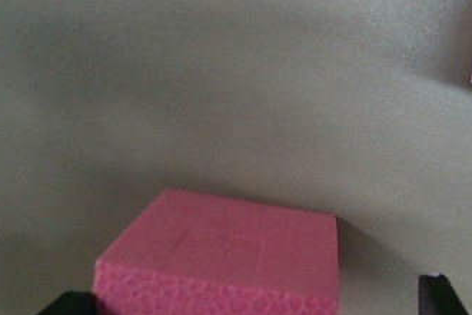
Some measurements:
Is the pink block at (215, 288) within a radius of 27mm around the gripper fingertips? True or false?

False.

